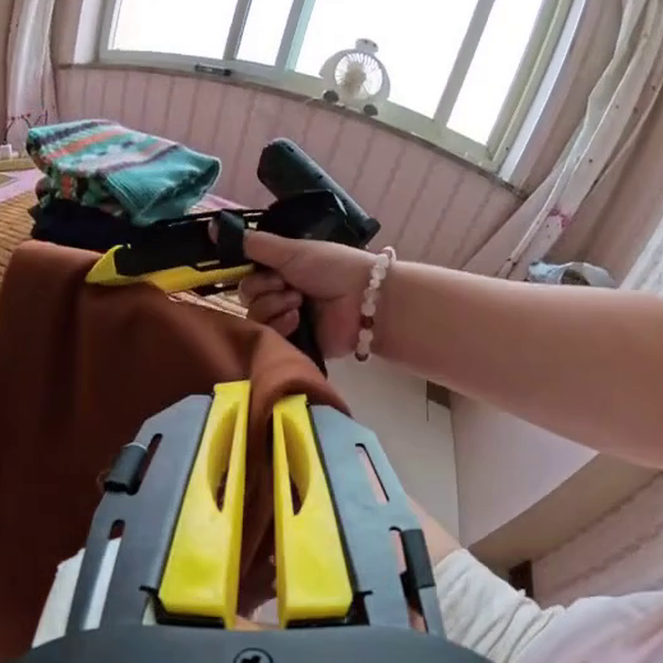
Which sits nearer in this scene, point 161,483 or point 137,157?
point 161,483

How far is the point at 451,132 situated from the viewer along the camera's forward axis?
167.2 centimetres

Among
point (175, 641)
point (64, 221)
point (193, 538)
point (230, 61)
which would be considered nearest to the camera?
point (175, 641)

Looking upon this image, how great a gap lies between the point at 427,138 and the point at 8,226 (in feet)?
5.94

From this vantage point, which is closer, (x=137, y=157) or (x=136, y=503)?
(x=136, y=503)

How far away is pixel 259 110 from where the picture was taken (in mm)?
1664

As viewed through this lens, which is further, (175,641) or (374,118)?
(374,118)

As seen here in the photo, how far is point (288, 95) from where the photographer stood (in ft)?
5.28

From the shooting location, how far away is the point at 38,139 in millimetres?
590

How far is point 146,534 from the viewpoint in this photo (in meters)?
0.06

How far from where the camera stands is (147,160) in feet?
2.53

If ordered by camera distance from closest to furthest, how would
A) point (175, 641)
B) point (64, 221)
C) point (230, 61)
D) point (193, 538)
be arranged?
point (175, 641), point (193, 538), point (64, 221), point (230, 61)

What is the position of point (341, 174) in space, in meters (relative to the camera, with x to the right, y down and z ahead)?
(0.073, -0.826, 1.825)

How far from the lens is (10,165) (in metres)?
1.04

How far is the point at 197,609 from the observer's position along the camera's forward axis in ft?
0.16

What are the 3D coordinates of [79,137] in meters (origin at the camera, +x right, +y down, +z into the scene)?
(-0.593, -0.514, 0.685)

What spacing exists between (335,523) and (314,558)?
0.034ft

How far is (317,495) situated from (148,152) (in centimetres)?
99.2

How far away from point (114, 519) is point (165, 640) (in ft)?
0.11

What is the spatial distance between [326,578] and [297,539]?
0.01 m

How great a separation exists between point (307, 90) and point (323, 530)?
1965 millimetres

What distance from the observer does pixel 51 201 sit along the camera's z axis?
2.208ft

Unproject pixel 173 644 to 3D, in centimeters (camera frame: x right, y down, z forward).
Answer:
(-2.3, 4.8, 3.8)
